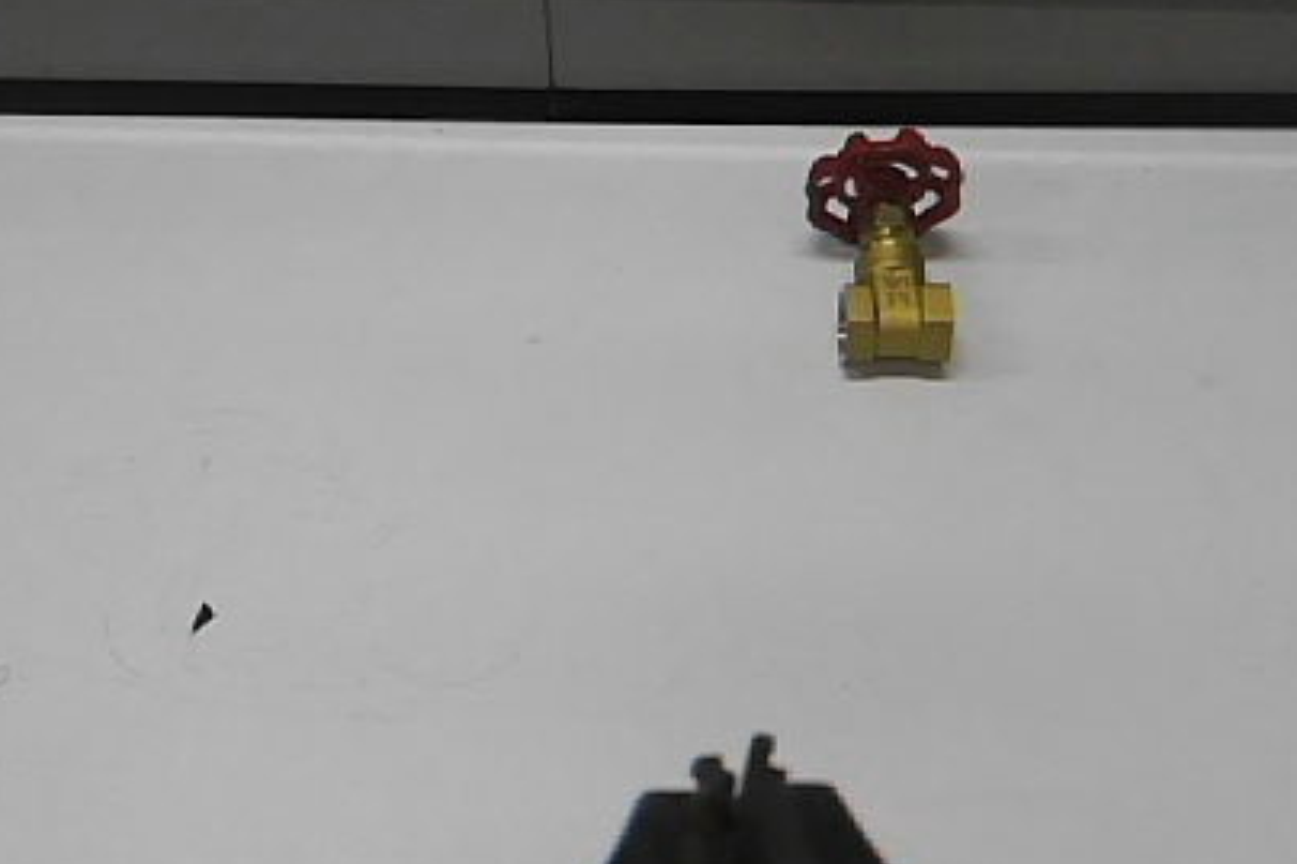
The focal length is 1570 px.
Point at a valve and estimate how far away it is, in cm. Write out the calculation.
Location: (878, 197)
Edges: (884, 139), (884, 370)
Span in pixels = 370 - 139 = 231 px
Real span ~ 7.2 cm
Depth = focal length * real span / span in pixels = 1570 * 7.2 / 231 = 48.9 cm
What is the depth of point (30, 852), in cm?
37.5
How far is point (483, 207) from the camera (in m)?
0.539
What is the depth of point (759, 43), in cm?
55.6
